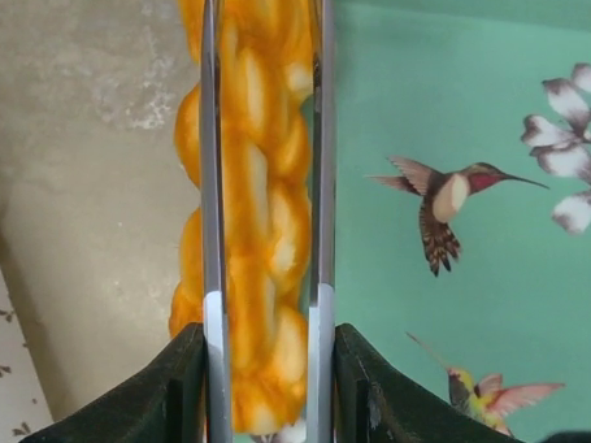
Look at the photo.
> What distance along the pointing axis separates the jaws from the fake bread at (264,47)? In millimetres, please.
158 mm
